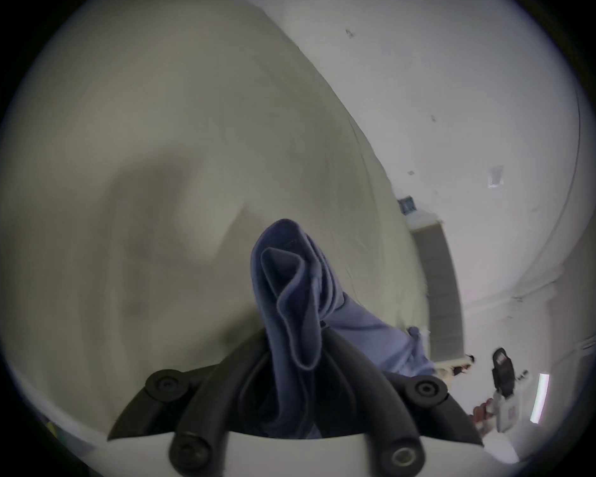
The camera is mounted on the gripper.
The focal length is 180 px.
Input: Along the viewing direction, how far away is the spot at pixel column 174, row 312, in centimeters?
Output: 7.1 cm.
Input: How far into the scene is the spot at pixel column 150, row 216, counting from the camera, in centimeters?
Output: 7.1 cm.
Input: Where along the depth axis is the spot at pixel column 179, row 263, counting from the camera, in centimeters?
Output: 8.0 cm.
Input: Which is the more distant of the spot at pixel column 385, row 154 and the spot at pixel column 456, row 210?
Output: The spot at pixel column 456, row 210.
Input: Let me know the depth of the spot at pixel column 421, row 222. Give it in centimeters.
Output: 144.4 cm.
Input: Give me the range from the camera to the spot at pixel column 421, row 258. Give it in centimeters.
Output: 126.0 cm.
